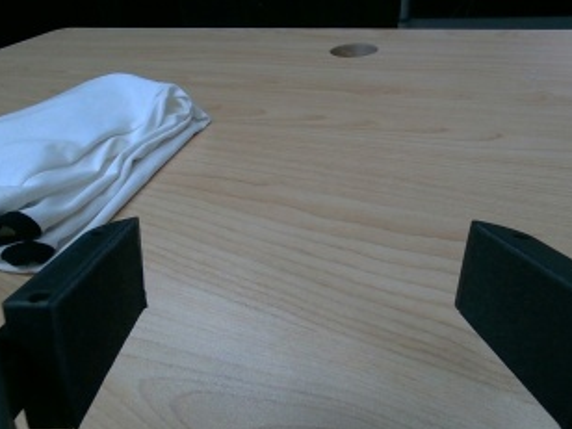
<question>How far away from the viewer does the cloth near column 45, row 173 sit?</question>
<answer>About 21.2 centimeters.</answer>
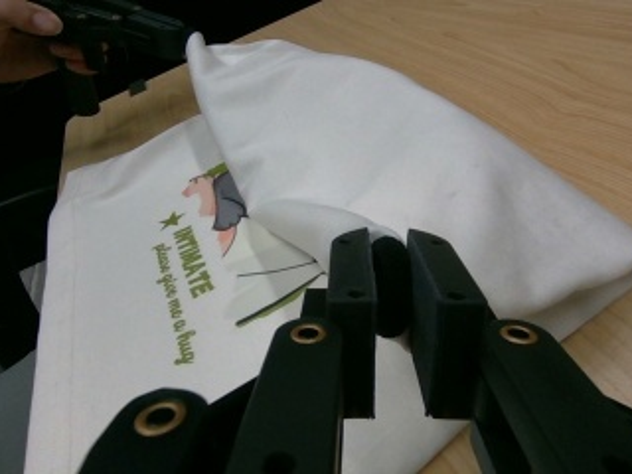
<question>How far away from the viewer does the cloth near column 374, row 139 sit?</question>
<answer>About 20.3 centimeters.</answer>
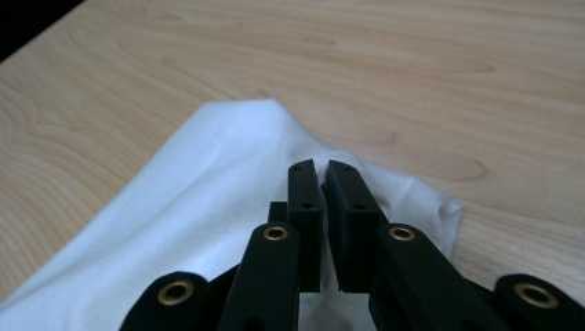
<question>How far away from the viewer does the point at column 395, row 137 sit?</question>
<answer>About 15.4 centimeters.</answer>
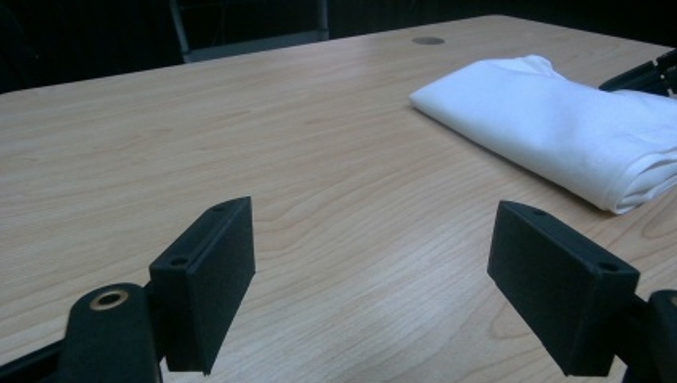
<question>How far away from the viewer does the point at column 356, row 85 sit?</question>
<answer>About 38.3 centimeters.</answer>
